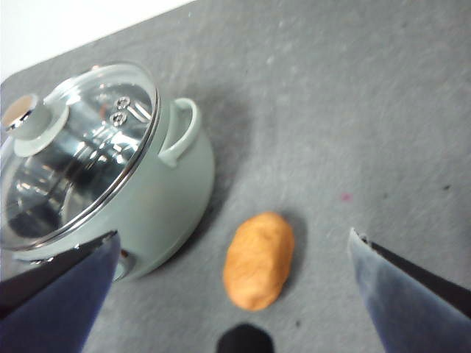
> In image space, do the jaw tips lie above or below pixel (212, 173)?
In the image, the jaw tips are below pixel (212, 173).
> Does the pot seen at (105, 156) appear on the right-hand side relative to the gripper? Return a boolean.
False
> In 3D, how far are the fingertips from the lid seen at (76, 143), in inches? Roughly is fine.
It's 15 in.
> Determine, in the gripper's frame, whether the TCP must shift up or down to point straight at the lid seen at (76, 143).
You'd move down.
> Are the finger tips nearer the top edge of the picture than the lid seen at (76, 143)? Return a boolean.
False.
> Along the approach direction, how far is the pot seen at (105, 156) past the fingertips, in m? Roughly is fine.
Looks like 0.31 m.
